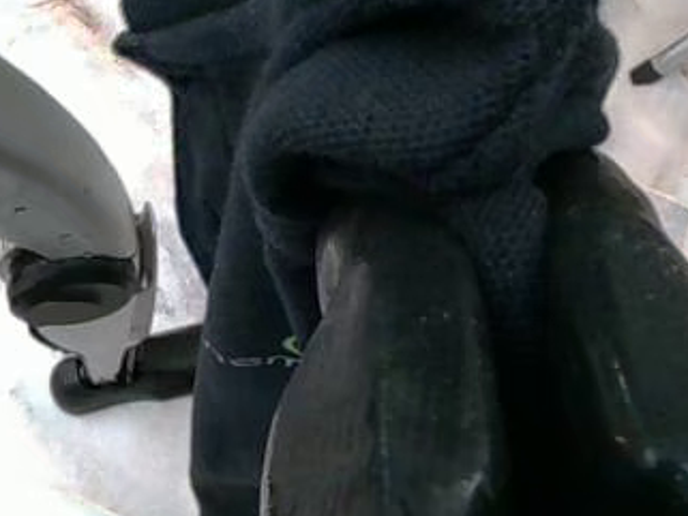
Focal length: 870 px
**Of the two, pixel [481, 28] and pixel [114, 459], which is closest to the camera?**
Pixel [481, 28]

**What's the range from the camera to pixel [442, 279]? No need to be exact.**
6 centimeters

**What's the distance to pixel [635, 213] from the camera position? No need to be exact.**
7 centimeters

